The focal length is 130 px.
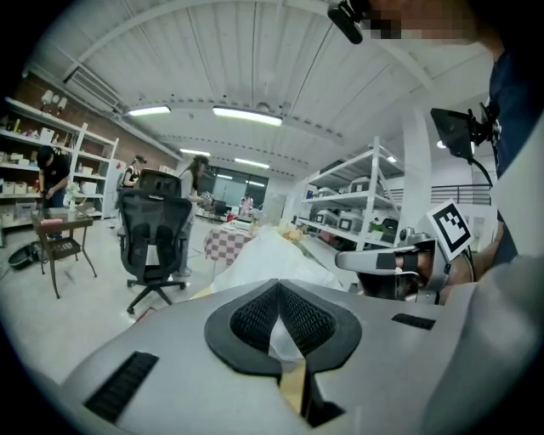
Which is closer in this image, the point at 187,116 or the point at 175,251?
the point at 175,251

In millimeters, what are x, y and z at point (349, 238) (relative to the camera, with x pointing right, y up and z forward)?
(701, -204, 1144)

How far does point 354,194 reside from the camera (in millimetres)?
1213

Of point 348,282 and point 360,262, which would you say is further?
point 348,282

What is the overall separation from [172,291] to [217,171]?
510.9 centimetres

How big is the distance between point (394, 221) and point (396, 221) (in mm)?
35

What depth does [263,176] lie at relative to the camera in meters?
5.265

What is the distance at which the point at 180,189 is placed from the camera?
821 mm

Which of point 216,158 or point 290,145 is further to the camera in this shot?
point 216,158

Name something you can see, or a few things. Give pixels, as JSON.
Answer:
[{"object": "bulk", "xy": [268, 259]}]

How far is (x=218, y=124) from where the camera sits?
267.6cm

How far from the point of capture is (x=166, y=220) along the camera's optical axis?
767mm

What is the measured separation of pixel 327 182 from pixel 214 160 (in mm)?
4762

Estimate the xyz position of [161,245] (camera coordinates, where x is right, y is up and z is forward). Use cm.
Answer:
(-88.4, -22.0, 77.9)

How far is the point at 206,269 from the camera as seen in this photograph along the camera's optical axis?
1728 millimetres

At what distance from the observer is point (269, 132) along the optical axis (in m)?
2.794

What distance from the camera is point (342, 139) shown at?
2339 millimetres

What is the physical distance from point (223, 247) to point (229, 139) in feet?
11.591
